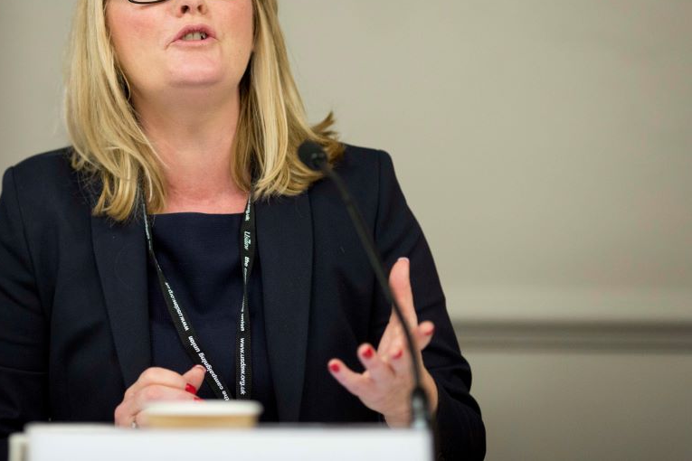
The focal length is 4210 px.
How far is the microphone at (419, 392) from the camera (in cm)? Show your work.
Edges: (309, 140), (432, 427)
Physical size across the line of sight ≈ 24.2 cm
Size in the image = √((432 − 309)² + (427 − 140)²) = 312 px
Distance from the camera = focal length × physical size ÷ size in the image = 4210 × 24.2 ÷ 312 = 326.5 cm
